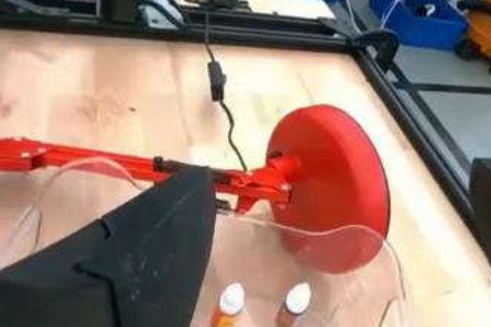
1. What lateral offset do the fingertips have to make up to be aligned with the white cap located at [233, 294] (centimeters)?
6.0cm left
2. What forward distance along the gripper's pointing direction separates the fingertips from the white cap located at [233, 294] (centimeters)?
19.5cm
